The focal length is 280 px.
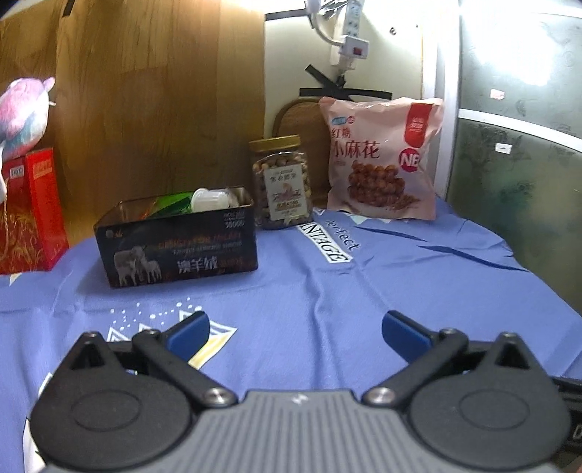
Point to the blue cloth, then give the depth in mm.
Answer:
(366,291), 298 mm

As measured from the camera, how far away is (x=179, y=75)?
397 mm

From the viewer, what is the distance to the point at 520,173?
0.398m

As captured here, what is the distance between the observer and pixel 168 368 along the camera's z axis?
68 mm

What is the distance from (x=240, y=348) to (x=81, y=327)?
0.607 feet

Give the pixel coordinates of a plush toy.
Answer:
[21,113]

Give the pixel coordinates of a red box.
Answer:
(28, 213)

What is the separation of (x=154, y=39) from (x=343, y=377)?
0.563 m

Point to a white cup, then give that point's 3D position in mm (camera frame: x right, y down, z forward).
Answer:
(209, 198), at (-116, -55, 380)

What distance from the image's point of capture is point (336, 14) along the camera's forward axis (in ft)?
1.385

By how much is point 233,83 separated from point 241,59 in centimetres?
4.9

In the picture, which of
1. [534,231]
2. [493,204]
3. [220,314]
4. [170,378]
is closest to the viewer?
[170,378]

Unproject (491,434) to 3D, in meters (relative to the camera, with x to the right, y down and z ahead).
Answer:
(0.040, 0.039, 0.033)

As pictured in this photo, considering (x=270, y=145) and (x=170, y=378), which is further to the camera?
(x=270, y=145)

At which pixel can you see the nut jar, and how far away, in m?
(283,181), 0.451 m

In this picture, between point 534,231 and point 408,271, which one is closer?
point 408,271

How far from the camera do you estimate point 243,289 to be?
0.999ft

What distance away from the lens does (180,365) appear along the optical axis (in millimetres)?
70

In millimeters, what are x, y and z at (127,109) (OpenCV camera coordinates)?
(-292, -229, 390)

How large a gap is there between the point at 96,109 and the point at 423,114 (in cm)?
59.3

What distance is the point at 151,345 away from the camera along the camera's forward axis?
0.080 metres

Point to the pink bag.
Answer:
[383,157]

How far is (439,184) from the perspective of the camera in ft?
1.993
